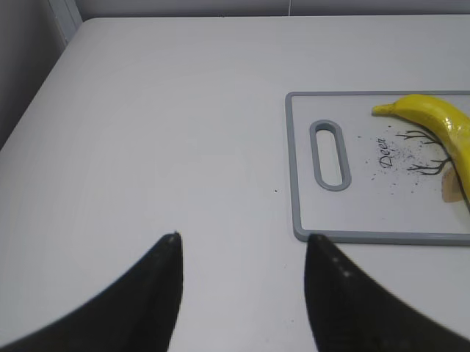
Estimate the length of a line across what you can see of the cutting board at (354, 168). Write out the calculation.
Real size ≈ 18.1 cm
Endpoints: (289, 168), (452, 168)
Size in the image = 452 - 289 = 163 px
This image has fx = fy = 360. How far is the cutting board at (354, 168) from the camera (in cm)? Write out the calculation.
Depth = focal length · real size / size in the image = 360 · 18.1 / 163 = 40.0 cm
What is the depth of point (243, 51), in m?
0.583
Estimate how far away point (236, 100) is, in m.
0.509
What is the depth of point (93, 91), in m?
0.535
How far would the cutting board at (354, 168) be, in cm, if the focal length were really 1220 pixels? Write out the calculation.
Depth = focal length · real size / size in the image = 1220 · 18.1 / 163 = 135.5 cm
